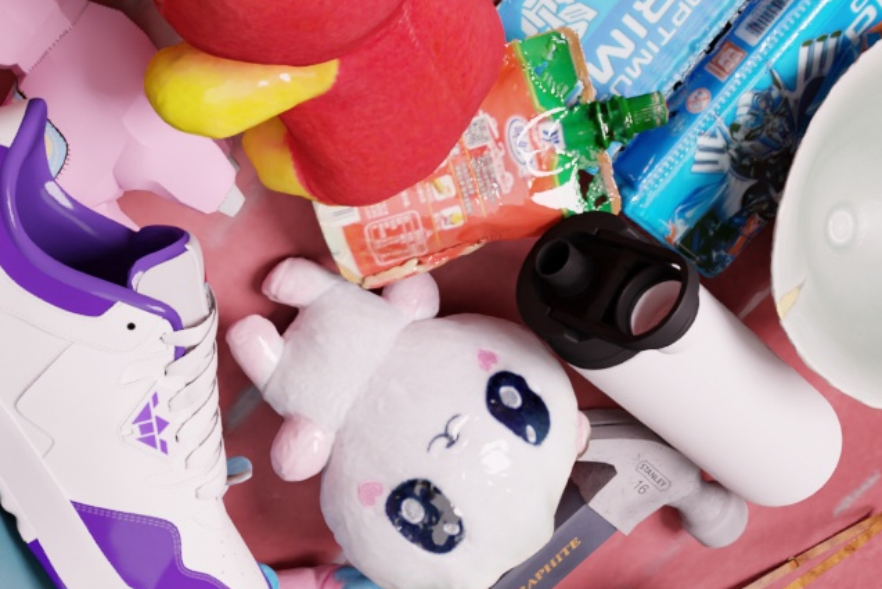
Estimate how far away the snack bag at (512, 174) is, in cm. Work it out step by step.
Edges: (313, 208), (664, 98)
Actual span across the view: about 15.8 cm
Span in the image = sqrt((664 - 313)^2 + (208 - 98)^2) = 368 px
Focal length: about 1270 px
Distance from the camera = focal length * actual span / span in the image = 1270 * 15.8 / 368 = 54.5 cm
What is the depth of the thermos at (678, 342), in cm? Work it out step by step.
Edges: (539, 241), (831, 477)
Actual span across the view: about 17.4 cm
Span in the image = sqrt((831 - 539)^2 + (477 - 241)^2) = 375 px
Distance from the camera = focal length * actual span / span in the image = 1270 * 17.4 / 375 = 58.9 cm
